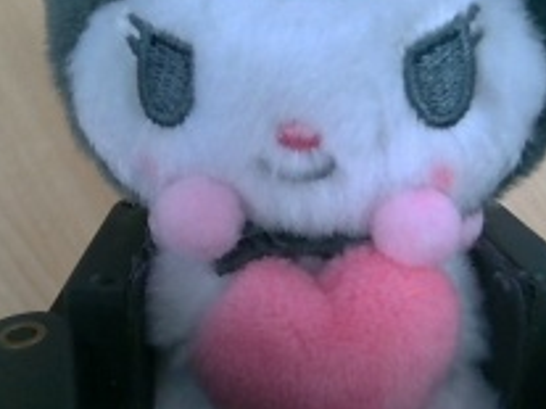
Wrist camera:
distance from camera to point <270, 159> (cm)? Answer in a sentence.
From where the picture was taken, point <270, 159> is about 6.9cm away.
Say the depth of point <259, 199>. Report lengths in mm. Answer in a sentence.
The camera sees point <259, 199> at a depth of 72mm.
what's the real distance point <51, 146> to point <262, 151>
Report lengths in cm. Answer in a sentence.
A straight line from point <51, 146> to point <262, 151> would be 27.0cm long.
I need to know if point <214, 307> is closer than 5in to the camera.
Yes
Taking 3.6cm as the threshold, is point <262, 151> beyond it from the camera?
Yes
